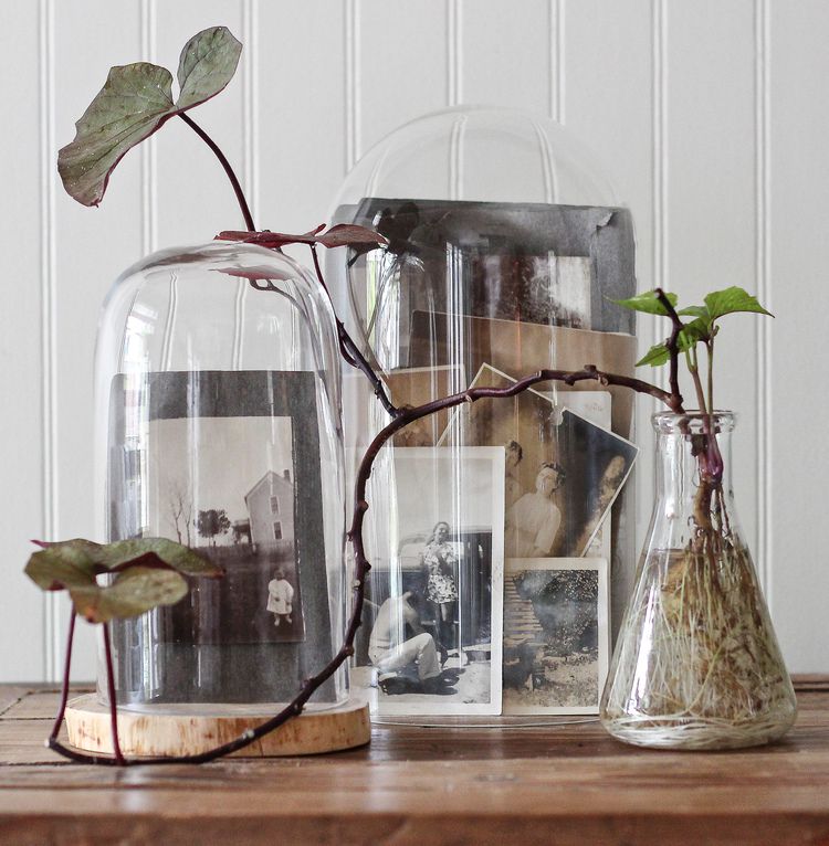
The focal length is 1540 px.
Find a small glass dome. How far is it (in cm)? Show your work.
Pixel: (491, 461)
Endpoints: (486, 112), (495, 712)
Size in the image = √((495 - 486)² + (712 - 112)²) = 600 px
Physical size ≈ 27.0 cm
Depth = focal length · physical size / size in the image = 1540 · 27.0 / 600 = 69.3 cm
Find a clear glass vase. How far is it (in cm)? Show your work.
Pixel: (698, 611)
Endpoints: (691, 415), (698, 747)
Size in the image = √((698 - 691)² + (747 - 415)²) = 332 px
Physical size ≈ 13.3 cm
Depth = focal length · physical size / size in the image = 1540 · 13.3 / 332 = 61.7 cm
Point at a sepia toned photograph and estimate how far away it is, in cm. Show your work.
Pixel: (433, 584)
Endpoints: (427, 712), (440, 452)
Size in the image = √((440 - 427)² + (712 - 452)²) = 260 px
Physical size ≈ 11.6 cm
Depth = focal length · physical size / size in the image = 1540 · 11.6 / 260 = 68.7 cm
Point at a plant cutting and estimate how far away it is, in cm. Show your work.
Pixel: (201, 82)
Endpoints: (96, 98), (710, 546)
Size in the image = √((710 - 96)² + (546 - 98)²) = 760 px
Physical size ≈ 33.5 cm
Depth = focal length · physical size / size in the image = 1540 · 33.5 / 760 = 67.9 cm
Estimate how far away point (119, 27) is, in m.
0.828
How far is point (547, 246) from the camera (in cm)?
69.6
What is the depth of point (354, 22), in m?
0.827
